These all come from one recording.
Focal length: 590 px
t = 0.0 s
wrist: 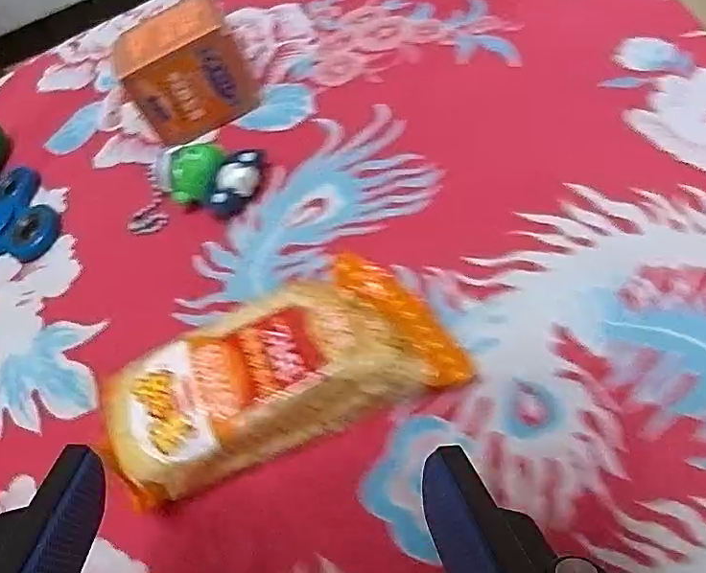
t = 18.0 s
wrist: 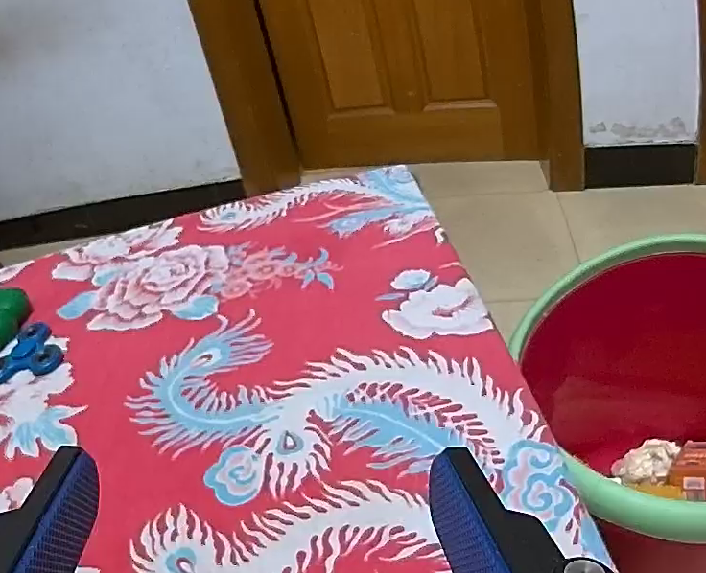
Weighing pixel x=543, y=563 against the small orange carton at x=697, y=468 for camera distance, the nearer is pixel x=543, y=563.
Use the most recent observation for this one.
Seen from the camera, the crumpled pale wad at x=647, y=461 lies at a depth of 49.5 centimetres.
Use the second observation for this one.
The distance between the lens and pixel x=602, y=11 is 128.3 centimetres.
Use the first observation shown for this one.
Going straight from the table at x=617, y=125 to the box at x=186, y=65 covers 16.3 centimetres.
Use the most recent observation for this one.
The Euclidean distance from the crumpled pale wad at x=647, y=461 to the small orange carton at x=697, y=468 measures 5.8 centimetres.
